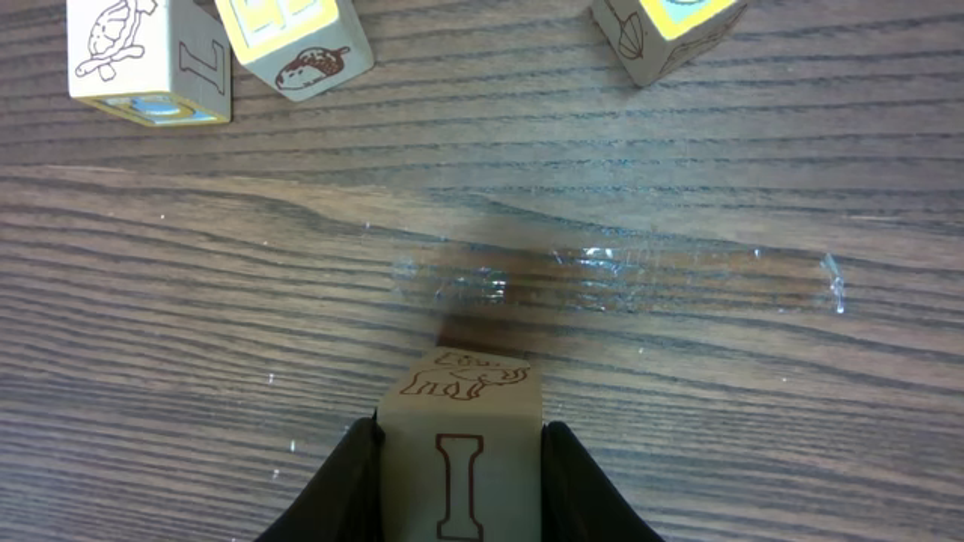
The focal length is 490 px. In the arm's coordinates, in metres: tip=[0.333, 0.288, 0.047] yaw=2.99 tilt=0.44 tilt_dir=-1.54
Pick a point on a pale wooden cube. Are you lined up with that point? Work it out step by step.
Pale wooden cube: pixel (460, 414)
Where the gripper would land: (476, 448)
Gap right in the image ≈ -0.002 m
Gap up in the image ≈ 0.010 m
Image right, in the arm's axes = (cos(yaw), sin(yaw)) = (cos(2.99), sin(2.99)) = (-0.989, 0.151)
Image up, in the arm's axes = (-sin(yaw), cos(yaw)) = (-0.151, -0.989)
Move = gap right * image right + gap up * image up = -0.002 * (-0.989, 0.151) + 0.010 * (-0.151, -0.989) = (0.000, -0.010) m
Goal = tip + move = (0.333, 0.288) + (0.000, -0.010) = (0.333, 0.278) m
Distance to move = sqrt(0.000^2 + (-0.010)^2) = 0.010 m
Lined up (within 0.02 m)? 0.010 < 0.02, so yes
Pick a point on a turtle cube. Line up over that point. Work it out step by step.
Turtle cube: pixel (148, 62)
Where the gripper would land: (476, 448)
Gap right in the image ≈ -0.093 m
Gap up in the image ≈ 0.090 m
Image right, in the arm's axes = (cos(yaw), sin(yaw)) = (cos(2.99), sin(2.99)) = (-0.989, 0.151)
Image up, in the arm's axes = (-sin(yaw), cos(yaw)) = (-0.151, -0.989)
Move = gap right * image right + gap up * image up = -0.093 * (-0.989, 0.151) + 0.090 * (-0.151, -0.989) = (0.078, -0.103) m
Goal = tip + move = (0.333, 0.288) + (0.078, -0.103) = (0.411, 0.185) m
Distance to move = sqrt(0.078^2 + (-0.103)^2) = 0.129 m
Lined up to begin with (within 0.02 m)? 0.129 >= 0.02, so no
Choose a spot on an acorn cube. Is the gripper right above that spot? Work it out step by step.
Acorn cube: pixel (294, 47)
Where the gripper would land: (476, 448)
Gap right in the image ≈ -0.053 m
Gap up in the image ≈ 0.093 m
Image right, in the arm's axes = (cos(yaw), sin(yaw)) = (cos(2.99), sin(2.99)) = (-0.989, 0.151)
Image up, in the arm's axes = (-sin(yaw), cos(yaw)) = (-0.151, -0.989)
Move = gap right * image right + gap up * image up = -0.053 * (-0.989, 0.151) + 0.093 * (-0.151, -0.989) = (0.038, -0.100) m
Goal = tip + move = (0.333, 0.288) + (0.038, -0.100) = (0.371, 0.188) m
Distance to move = sqrt(0.038^2 + (-0.100)^2) = 0.107 m
Lined up (within 0.02 m)? 0.107 >= 0.02, so no
